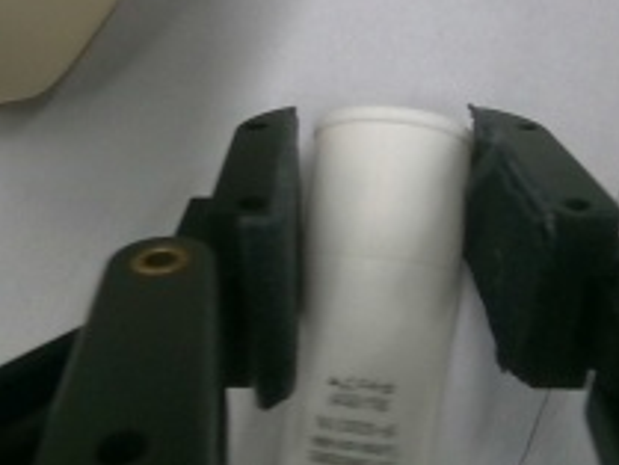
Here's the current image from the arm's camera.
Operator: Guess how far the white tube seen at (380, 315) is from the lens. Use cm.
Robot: 8.5
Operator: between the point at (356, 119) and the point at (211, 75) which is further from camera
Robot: point at (211, 75)
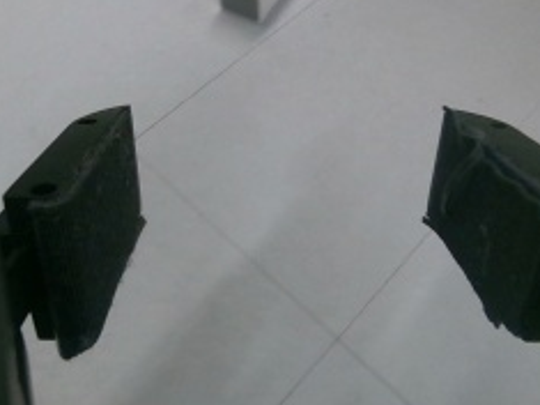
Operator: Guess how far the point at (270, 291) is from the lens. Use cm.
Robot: 14.7
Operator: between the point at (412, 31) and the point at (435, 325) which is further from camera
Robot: point at (412, 31)
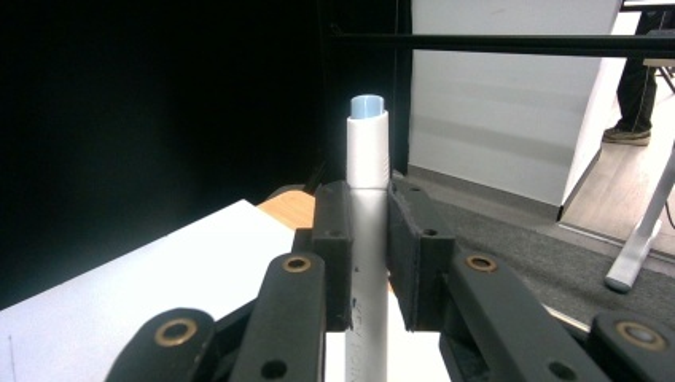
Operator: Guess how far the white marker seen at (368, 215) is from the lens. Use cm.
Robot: 9.5
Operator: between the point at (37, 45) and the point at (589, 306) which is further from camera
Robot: point at (589, 306)
